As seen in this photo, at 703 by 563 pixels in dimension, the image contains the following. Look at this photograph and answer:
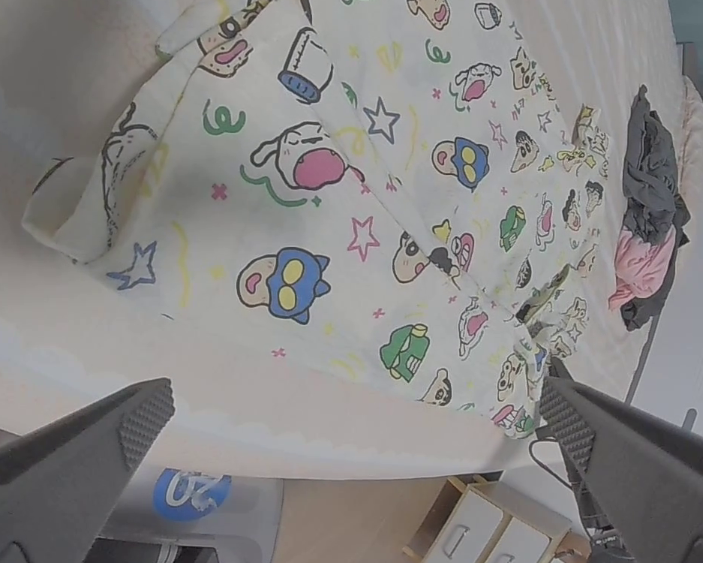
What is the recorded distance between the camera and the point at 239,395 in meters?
0.21

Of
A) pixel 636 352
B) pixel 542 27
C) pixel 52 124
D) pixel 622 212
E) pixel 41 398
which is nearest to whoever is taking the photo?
pixel 52 124

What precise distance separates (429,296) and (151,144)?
0.677 feet

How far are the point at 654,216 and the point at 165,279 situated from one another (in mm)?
850

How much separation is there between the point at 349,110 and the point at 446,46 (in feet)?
0.40

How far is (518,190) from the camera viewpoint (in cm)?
34.6

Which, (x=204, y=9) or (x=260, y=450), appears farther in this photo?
(x=260, y=450)

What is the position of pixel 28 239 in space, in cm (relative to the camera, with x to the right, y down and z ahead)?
(-12.6, -1.1, 12.6)

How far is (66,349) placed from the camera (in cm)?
14.7

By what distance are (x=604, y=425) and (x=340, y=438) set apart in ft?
0.76

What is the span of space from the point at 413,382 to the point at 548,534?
1271 mm

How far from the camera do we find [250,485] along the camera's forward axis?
48.9 cm

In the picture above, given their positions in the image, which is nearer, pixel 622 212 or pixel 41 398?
pixel 41 398

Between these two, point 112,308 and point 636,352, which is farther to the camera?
point 636,352

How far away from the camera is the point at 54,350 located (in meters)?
0.14

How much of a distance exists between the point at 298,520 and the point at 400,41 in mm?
1082

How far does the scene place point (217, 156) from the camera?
5.92 inches

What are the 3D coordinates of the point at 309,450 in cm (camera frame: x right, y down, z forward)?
(-2.8, 11.6, 26.3)

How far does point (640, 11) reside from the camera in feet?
1.90

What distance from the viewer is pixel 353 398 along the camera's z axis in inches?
10.71

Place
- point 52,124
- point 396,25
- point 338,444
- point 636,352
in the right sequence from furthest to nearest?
point 636,352, point 338,444, point 396,25, point 52,124

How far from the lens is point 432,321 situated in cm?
29.2

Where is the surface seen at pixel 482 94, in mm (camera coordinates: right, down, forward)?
(104, -144, 272)
